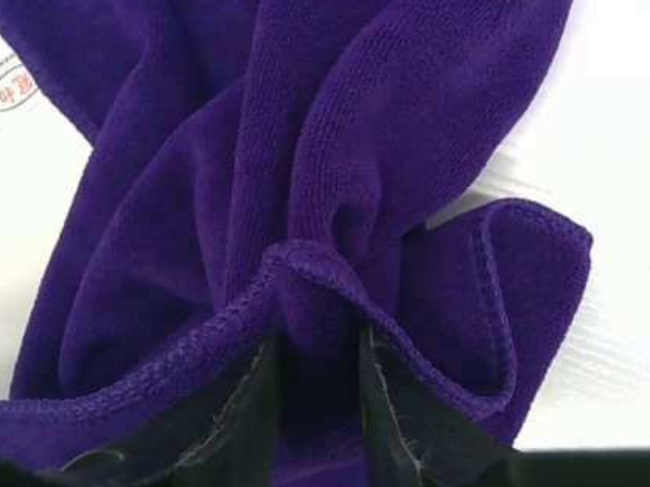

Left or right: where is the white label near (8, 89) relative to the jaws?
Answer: left
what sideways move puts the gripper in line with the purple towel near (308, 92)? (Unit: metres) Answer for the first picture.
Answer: left: 0.003 metres
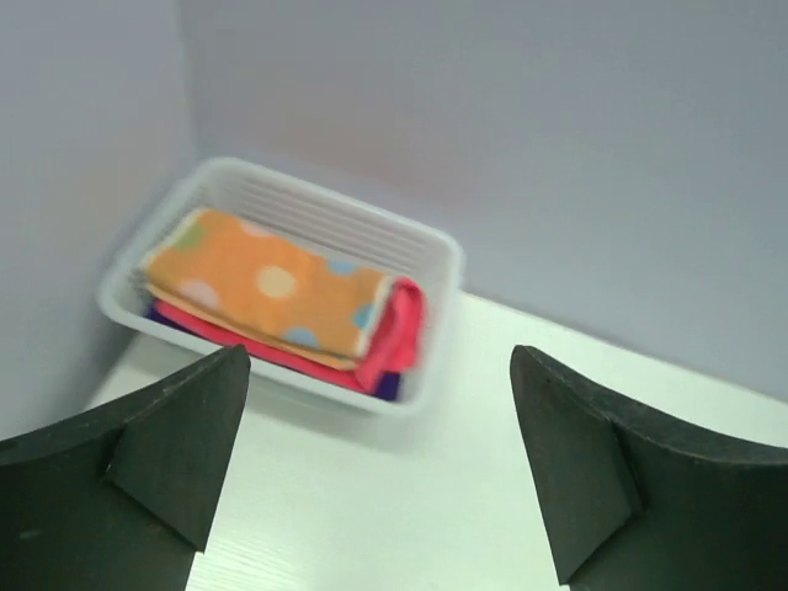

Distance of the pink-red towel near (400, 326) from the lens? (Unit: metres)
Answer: approximately 0.527 metres
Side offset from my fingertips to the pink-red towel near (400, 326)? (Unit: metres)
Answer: right: 0.010 metres
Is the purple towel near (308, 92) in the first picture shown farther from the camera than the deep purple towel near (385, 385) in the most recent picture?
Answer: no
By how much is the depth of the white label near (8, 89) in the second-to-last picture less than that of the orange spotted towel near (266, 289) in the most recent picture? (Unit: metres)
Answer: 0.321 metres
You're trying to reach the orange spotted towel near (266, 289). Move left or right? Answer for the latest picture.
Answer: left
